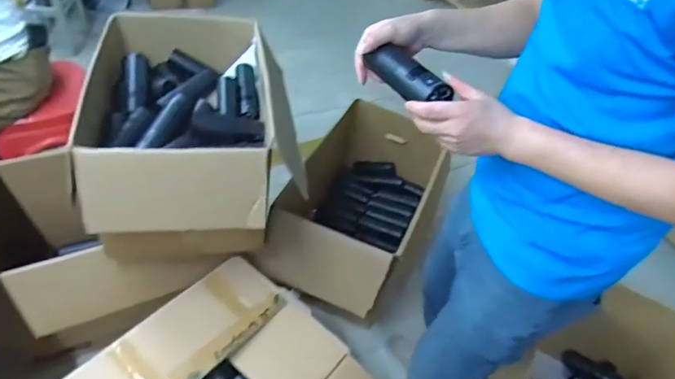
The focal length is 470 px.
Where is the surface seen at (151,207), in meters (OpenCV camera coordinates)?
(-0.366, 0.035, 0.943)

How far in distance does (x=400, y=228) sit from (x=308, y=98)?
1.15 meters

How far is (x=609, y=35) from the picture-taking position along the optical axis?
0.51m

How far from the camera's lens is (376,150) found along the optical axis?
1.89 metres

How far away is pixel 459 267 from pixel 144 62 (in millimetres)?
955

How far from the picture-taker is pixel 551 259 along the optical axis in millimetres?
675

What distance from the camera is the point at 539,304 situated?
731 millimetres

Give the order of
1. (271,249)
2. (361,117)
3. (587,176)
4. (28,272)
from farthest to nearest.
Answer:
1. (361,117)
2. (271,249)
3. (28,272)
4. (587,176)

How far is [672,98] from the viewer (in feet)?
1.60

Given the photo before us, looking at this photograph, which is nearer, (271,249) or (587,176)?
(587,176)

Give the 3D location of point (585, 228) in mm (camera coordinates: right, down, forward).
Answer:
(331, 53, 618)

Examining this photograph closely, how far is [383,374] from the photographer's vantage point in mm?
1466

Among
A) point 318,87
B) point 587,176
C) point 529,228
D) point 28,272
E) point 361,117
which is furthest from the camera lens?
point 318,87

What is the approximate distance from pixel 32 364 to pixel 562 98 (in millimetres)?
1415

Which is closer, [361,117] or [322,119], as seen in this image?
[361,117]

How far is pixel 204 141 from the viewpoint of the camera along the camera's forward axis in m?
1.12

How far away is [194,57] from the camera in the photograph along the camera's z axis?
137.3cm

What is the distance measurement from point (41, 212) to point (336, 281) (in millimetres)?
884

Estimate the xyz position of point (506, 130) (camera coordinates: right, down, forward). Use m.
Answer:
(0.219, -0.077, 0.601)

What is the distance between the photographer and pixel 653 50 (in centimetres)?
47.9

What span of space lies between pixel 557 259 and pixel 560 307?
0.10 meters

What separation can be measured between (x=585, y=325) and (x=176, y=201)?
1.24 metres

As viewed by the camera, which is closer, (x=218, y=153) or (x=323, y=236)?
(x=218, y=153)
